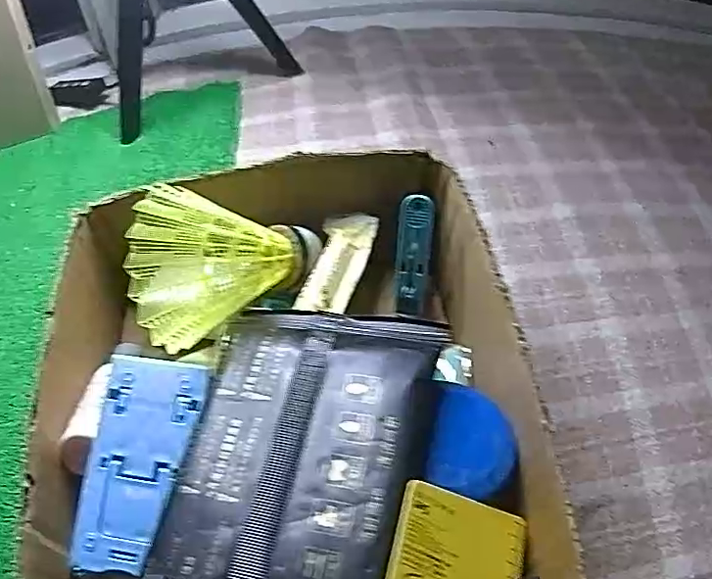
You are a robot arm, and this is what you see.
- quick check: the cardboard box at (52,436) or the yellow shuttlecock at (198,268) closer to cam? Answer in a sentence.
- The cardboard box is in front.
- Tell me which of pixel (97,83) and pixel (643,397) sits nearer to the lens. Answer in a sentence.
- Pixel (643,397) sits closer.
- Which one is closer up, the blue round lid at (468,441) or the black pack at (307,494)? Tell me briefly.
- The black pack, it seems.
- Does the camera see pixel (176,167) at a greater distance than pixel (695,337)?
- yep
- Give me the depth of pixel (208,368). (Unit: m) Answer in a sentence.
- Its depth is about 0.201 m.
